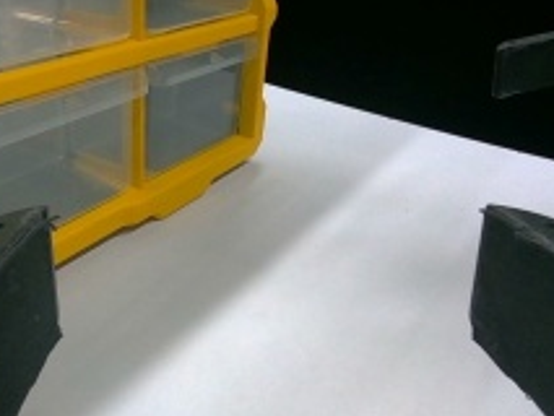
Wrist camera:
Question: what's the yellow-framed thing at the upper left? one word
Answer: organizer

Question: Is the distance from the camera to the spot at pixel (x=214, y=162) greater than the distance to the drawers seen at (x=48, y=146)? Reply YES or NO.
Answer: YES

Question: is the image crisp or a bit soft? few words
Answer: a bit soft and grainy

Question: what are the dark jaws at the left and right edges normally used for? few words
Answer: gripping and holding objects

